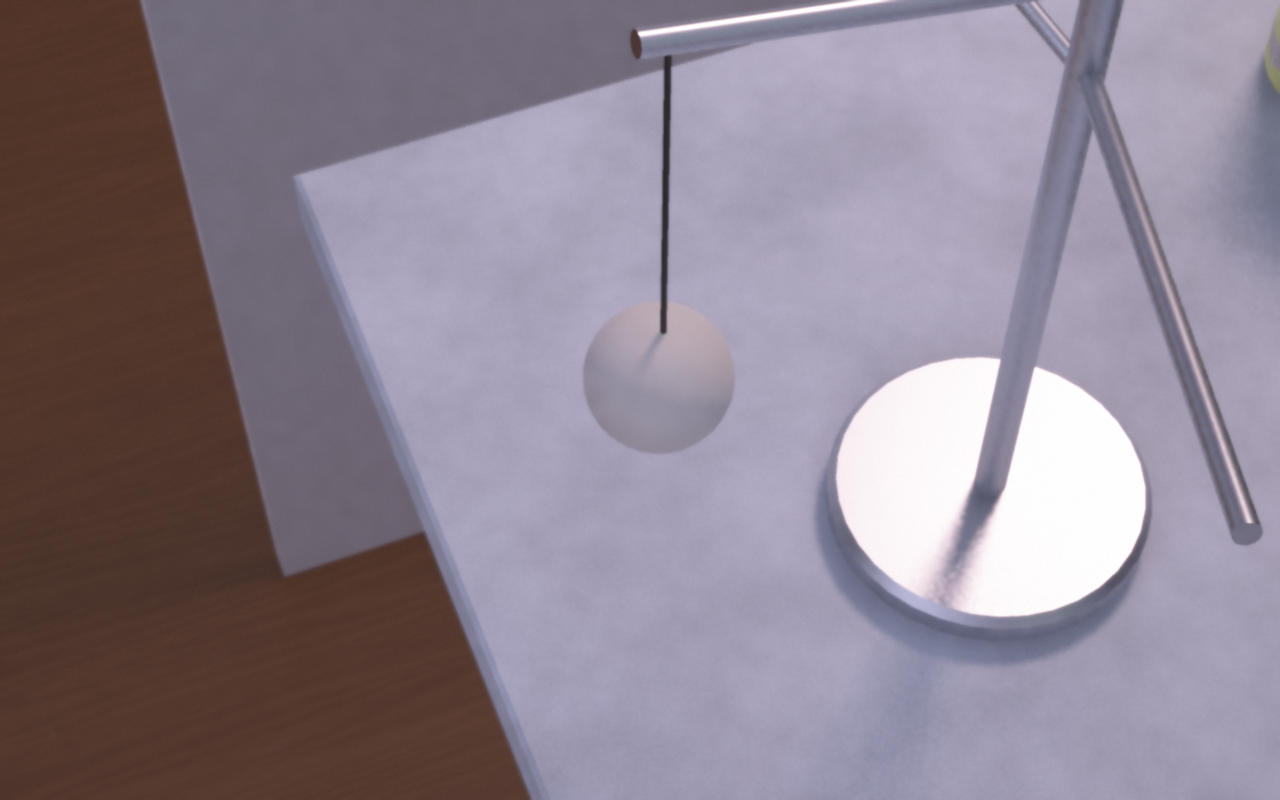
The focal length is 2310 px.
Taking depth into account, what's the distance between point column 989, row 616 and the ball near column 658, row 378?
A. 0.081m
B. 0.172m
-> B.
Camera-to-point column 1207, row 658 range?
A. 1.321m
B. 0.745m
-> B.
Work out how far the ball near column 658, row 378 is from the camera's viewpoint.
A. 0.990m
B. 0.396m
C. 0.626m
-> C.
Would you say point column 667, row 3 sits under 1m away from the camera?
A. Yes
B. No
-> B.
What's the z-distance of point column 242, row 18 from the camera?
A. 1.266m
B. 2.511m
C. 0.638m
-> A.
From where this photo was taken, how far away is point column 962, row 569?
A. 0.341m
B. 0.748m
-> B.
Give the depth of point column 1125, row 461 relative to the camera.
A. 1.503m
B. 0.772m
-> B.
I'd like the distance from the camera to point column 1088, row 457.
A. 0.326m
B. 0.773m
C. 0.502m
D. 1.190m
-> B.
